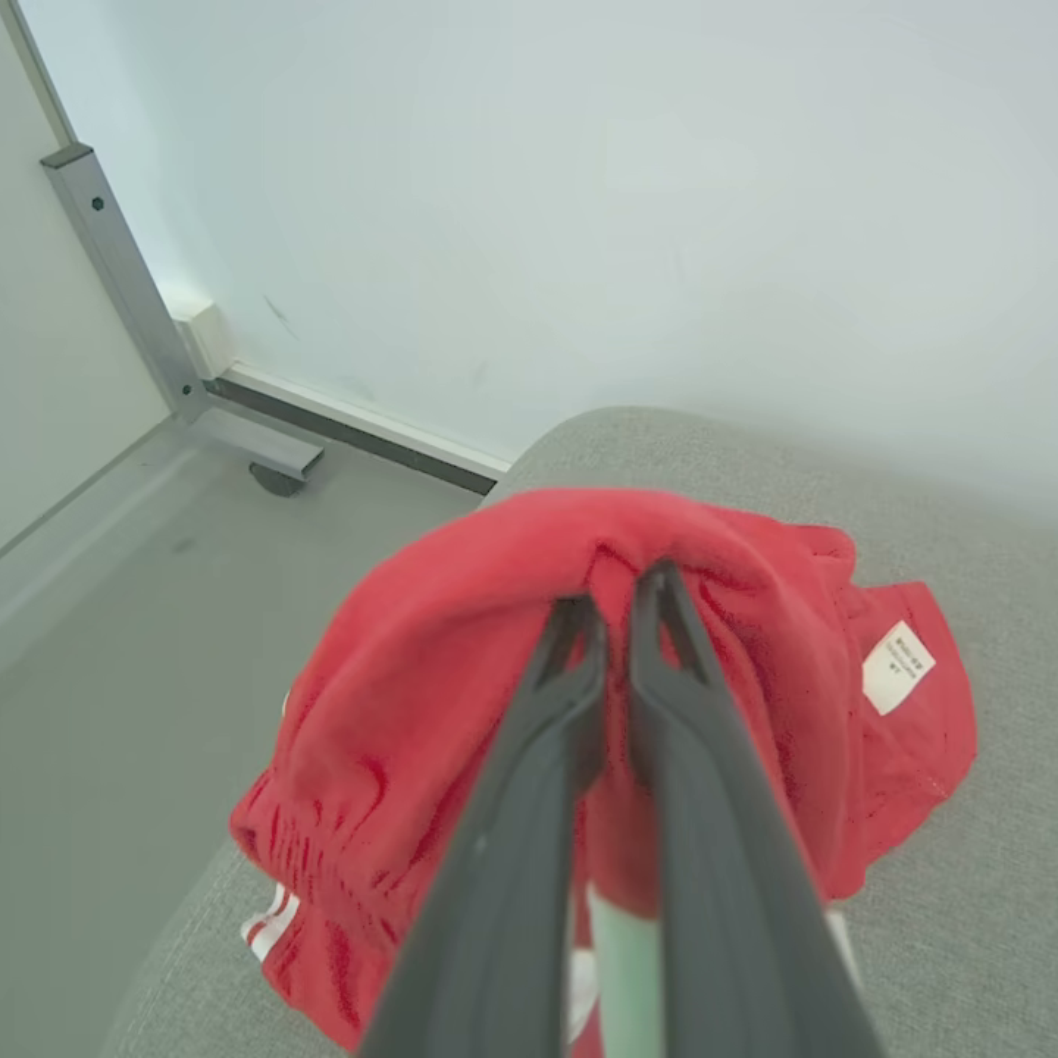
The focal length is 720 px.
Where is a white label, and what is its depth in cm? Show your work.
Pixel: (897, 663)
Endpoints: (868, 697), (919, 640)
Size in the image = √((919 - 868)² + (697 - 640)²) = 76 px
Physical size ≈ 3.3 cm
Distance from the camera = focal length × physical size / size in the image = 720 × 3.3 / 76 = 31.3 cm
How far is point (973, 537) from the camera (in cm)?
45.4
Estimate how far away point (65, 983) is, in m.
0.60
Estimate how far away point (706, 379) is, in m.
0.66
